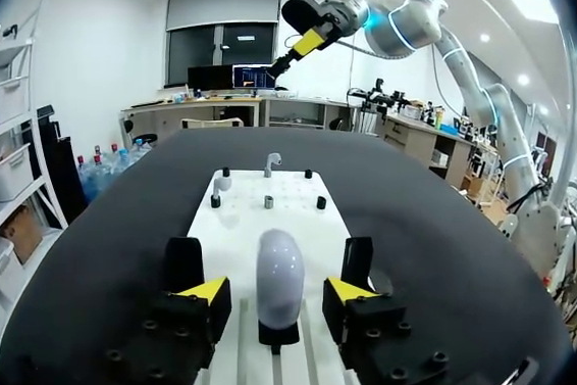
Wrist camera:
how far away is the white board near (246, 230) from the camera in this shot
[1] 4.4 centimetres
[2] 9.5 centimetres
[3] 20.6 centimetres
[3]
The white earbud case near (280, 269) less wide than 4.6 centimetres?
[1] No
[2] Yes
[2]
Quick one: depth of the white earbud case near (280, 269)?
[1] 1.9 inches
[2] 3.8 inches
[2]
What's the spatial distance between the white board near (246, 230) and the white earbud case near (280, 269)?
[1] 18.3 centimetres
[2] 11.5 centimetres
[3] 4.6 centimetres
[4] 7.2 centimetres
[2]
